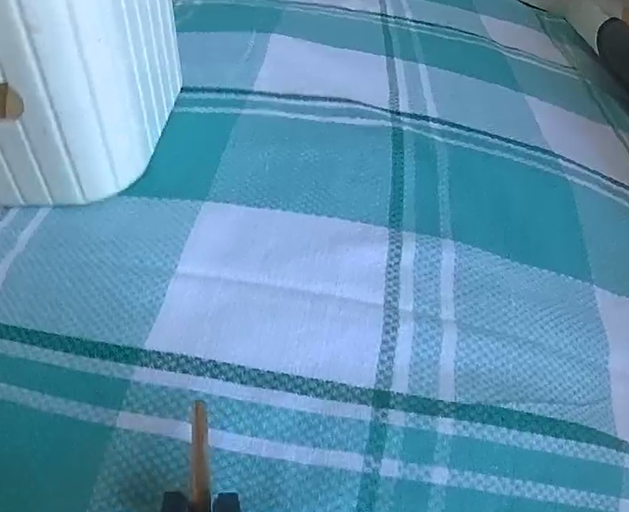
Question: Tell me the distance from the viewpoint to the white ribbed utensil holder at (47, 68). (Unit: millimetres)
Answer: around 144 mm

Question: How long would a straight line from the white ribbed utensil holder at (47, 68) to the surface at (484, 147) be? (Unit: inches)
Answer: around 8.4 in

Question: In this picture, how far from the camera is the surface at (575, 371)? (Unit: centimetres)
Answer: around 16.8 cm

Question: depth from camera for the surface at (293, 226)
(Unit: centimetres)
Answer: around 19.6 cm

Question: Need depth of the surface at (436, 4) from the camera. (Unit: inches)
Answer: around 16.8 in

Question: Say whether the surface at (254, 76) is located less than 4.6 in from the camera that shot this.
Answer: nope

